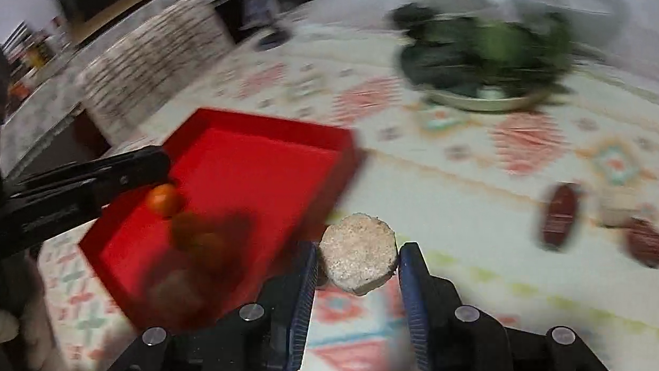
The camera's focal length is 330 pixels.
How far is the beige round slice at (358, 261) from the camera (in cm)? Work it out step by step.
Real span ~ 3.1 cm
Edges: (355, 213), (361, 295)
Apparent span = sqrt((361 - 355)**2 + (295 - 213)**2) = 82 px
Depth = focal length * real span / apparent span = 330 * 3.1 / 82 = 12.5 cm
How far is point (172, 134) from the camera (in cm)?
34.7
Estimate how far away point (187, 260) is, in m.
0.25
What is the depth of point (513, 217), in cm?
21.9
